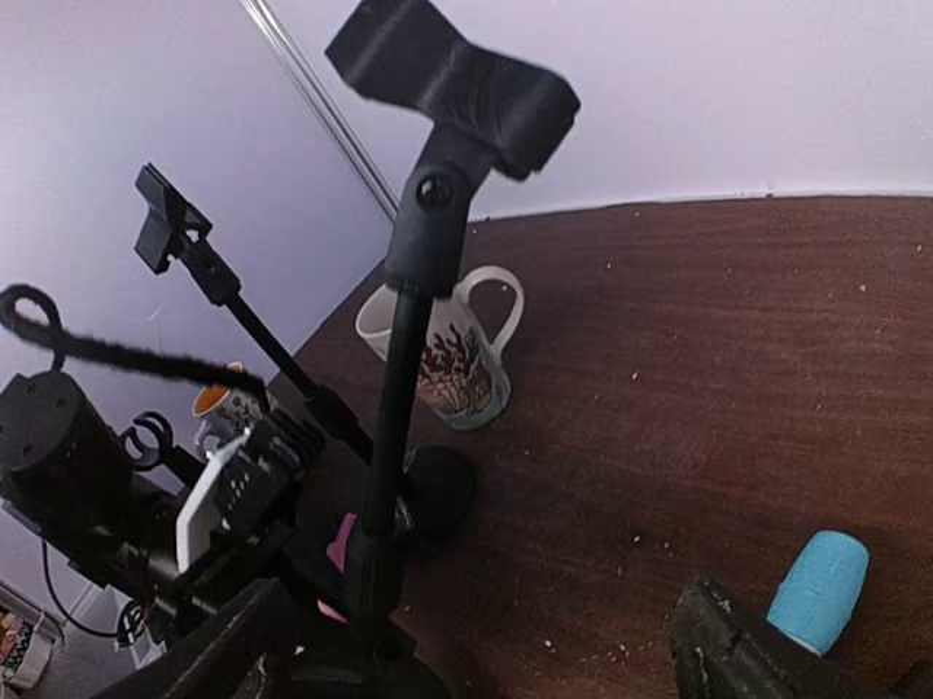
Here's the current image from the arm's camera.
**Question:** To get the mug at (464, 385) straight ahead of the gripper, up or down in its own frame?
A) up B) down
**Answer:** B

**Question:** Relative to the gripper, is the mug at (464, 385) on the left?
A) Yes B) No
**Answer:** A

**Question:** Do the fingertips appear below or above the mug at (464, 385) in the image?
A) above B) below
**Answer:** B

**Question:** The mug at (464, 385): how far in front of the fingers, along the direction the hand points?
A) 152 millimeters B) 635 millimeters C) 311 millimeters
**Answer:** C

